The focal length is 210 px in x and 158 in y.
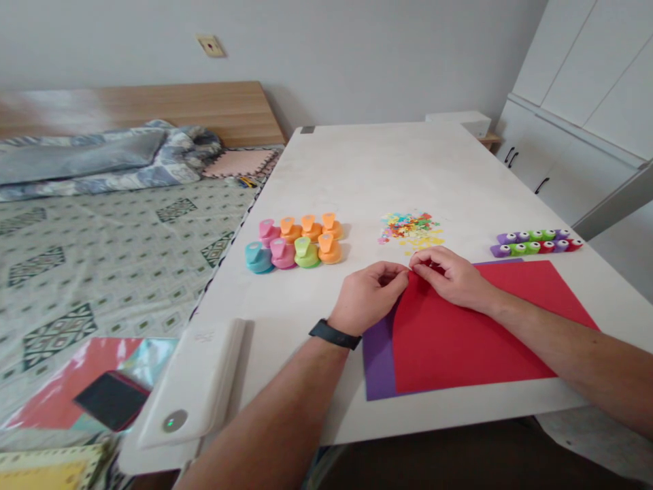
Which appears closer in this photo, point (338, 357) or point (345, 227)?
point (338, 357)

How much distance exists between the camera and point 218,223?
113.8 centimetres

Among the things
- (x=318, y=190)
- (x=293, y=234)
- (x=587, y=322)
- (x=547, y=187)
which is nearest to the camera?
(x=587, y=322)

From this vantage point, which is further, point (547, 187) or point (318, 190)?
point (547, 187)

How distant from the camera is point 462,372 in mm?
229

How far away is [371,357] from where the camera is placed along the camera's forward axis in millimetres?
285

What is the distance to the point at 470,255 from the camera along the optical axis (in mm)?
338

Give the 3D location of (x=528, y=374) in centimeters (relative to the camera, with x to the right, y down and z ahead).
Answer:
(24.0, 21.6, 20.0)

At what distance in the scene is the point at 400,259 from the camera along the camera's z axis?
0.381 meters

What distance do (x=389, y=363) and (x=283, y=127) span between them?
1.624 m

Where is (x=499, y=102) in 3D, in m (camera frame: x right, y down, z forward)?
(1.034, -1.191, 1.022)

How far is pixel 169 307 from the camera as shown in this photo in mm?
889

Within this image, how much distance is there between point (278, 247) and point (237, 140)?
1661 millimetres

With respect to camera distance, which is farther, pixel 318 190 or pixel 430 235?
pixel 318 190

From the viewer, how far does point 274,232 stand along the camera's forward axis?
47.5 cm

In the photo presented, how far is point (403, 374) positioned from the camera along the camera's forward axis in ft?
0.835

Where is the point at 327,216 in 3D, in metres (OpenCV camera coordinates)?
(0.005, -0.074, 0.443)

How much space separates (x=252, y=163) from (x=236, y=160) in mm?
124

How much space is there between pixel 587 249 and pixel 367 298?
0.443 metres

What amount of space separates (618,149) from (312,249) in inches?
44.65

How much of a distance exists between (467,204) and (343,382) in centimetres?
49.7

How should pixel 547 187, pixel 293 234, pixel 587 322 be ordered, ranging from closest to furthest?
pixel 587 322
pixel 293 234
pixel 547 187

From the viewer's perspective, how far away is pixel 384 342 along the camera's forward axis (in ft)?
0.952
